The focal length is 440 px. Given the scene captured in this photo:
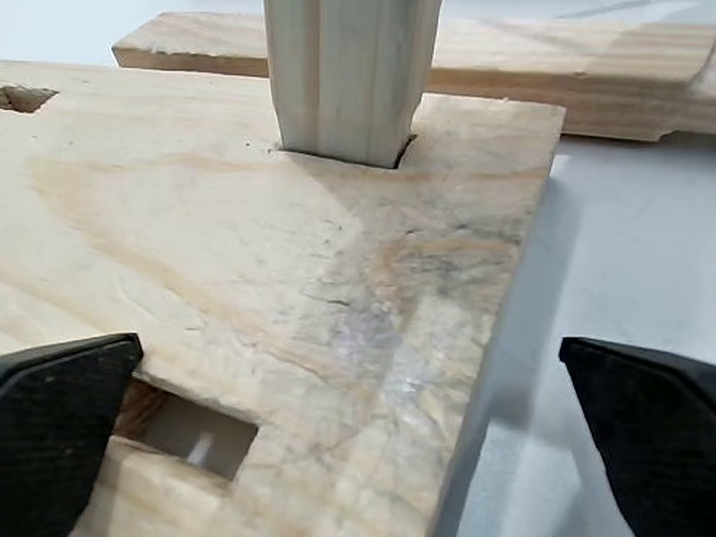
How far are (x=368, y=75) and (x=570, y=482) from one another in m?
0.112

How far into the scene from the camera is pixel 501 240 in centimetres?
10.8

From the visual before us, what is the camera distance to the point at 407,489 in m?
0.077

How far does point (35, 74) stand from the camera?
0.183 metres

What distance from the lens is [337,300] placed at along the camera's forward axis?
91 mm

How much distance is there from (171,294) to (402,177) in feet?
0.226

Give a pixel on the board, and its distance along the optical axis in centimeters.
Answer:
[236,304], 9.5 centimeters

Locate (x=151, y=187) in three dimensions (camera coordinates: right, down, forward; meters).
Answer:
(-0.059, -0.023, 0.126)

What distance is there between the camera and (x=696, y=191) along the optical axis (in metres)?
0.149

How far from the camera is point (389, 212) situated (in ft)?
0.366

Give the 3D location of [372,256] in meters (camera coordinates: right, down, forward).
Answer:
(0.003, -0.002, 0.098)

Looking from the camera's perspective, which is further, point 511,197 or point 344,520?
point 511,197

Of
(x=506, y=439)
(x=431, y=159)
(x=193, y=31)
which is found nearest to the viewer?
(x=506, y=439)

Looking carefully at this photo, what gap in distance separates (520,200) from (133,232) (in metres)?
0.098

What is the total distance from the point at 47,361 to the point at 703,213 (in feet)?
0.583

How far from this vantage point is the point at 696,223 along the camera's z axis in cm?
14.1

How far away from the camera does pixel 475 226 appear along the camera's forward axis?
10.7cm

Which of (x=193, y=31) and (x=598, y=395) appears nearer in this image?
(x=598, y=395)
